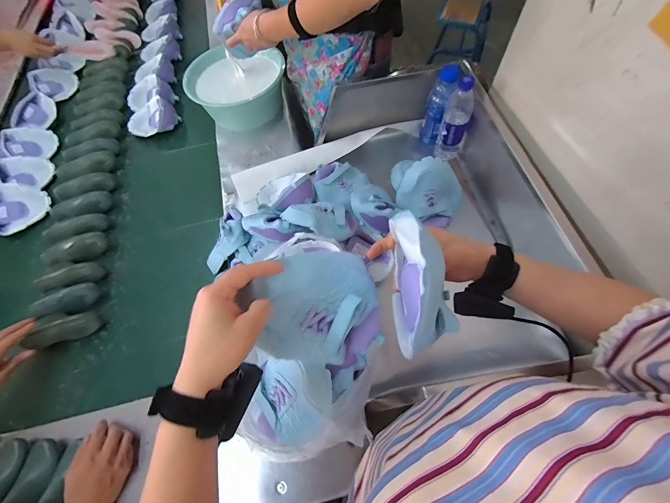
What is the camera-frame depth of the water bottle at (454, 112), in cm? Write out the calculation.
Opposite edges: (470, 75), (442, 159)
Real span across the view ≈ 22.2 cm
Span in pixels = √((470 - 442)² + (159 - 75)²) = 89 px
Focal length ≈ 300 px
Distance from the camera = focal length · real span / span in pixels = 300 · 22.2 / 89 = 74.8 cm
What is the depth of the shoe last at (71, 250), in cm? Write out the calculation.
Opposite edges: (41, 257), (109, 241)
Real span across the view ≈ 18.4 cm
Span in pixels = √((109 - 41)² + (257 - 241)²) = 70 px
Distance from the camera = focal length · real span / span in pixels = 300 · 18.4 / 70 = 78.9 cm
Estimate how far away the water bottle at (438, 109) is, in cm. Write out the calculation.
Opposite edges: (454, 63), (423, 143)
Real span across the view ≈ 22.3 cm
Span in pixels = √((454 - 423)² + (143 - 63)²) = 86 px
Distance from the camera = focal length · real span / span in pixels = 300 · 22.3 / 86 = 77.8 cm
